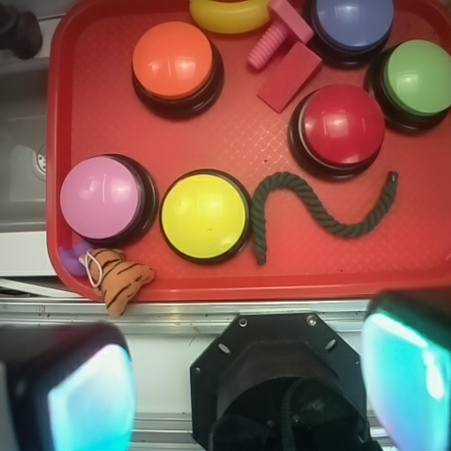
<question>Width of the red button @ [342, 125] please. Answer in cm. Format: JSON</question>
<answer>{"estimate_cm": 7}</answer>
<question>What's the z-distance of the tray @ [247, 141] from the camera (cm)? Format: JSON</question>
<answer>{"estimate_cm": 30}</answer>
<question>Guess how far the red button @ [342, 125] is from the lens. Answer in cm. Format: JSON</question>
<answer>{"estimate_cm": 26}</answer>
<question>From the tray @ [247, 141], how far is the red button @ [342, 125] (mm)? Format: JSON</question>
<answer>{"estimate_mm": 88}</answer>
